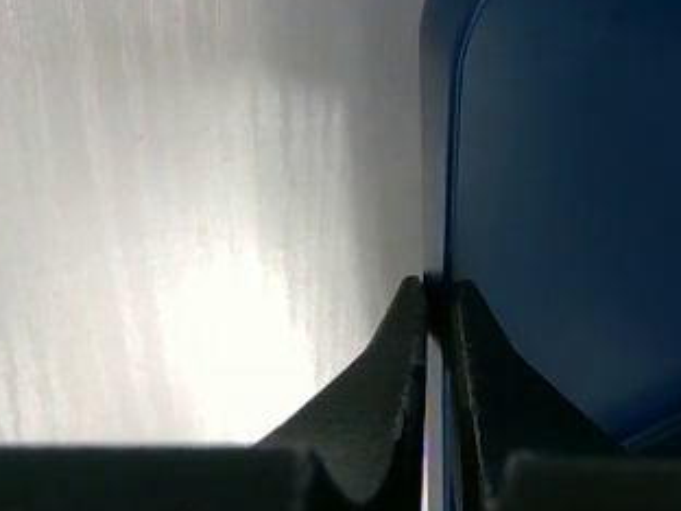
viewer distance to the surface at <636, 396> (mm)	235
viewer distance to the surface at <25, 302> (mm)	190
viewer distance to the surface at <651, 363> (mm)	226
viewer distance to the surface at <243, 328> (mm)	208
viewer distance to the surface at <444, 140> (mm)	121
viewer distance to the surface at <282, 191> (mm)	186
